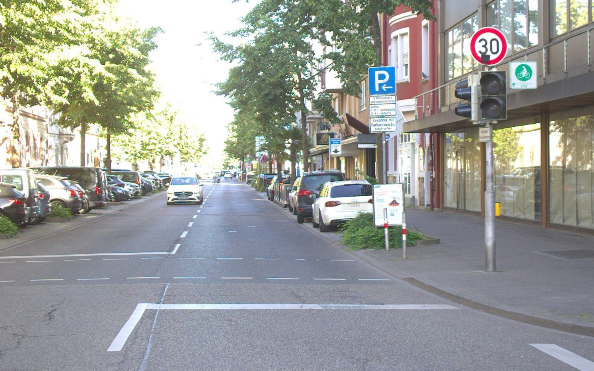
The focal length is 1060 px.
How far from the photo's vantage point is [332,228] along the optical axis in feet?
97.3

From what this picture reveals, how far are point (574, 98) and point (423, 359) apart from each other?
1151 cm

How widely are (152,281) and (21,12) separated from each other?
14672 millimetres

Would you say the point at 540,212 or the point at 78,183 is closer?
the point at 540,212

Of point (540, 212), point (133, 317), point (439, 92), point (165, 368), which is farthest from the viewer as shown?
point (439, 92)

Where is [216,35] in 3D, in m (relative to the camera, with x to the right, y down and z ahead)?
(-3.50, -6.44, 46.99)

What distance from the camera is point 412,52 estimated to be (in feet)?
141

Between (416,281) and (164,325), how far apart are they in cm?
577

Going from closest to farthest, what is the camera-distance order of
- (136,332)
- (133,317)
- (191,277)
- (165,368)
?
1. (165,368)
2. (136,332)
3. (133,317)
4. (191,277)

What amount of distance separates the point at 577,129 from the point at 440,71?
14.8 m

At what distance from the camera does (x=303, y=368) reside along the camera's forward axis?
868cm

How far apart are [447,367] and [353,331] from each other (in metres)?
2.17

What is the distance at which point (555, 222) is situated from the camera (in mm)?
25301

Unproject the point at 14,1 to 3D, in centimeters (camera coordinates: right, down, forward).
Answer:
(-740, -473, 2794)

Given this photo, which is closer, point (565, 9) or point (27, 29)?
point (565, 9)

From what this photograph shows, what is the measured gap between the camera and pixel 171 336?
10.4m

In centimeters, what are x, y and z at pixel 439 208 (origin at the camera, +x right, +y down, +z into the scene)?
(517, 94, 3808)

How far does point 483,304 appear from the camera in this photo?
12867 millimetres

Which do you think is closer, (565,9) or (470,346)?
(470,346)

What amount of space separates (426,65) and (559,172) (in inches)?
669

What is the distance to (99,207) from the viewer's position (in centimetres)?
4547

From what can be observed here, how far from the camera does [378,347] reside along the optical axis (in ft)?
32.0

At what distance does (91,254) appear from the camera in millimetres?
21386
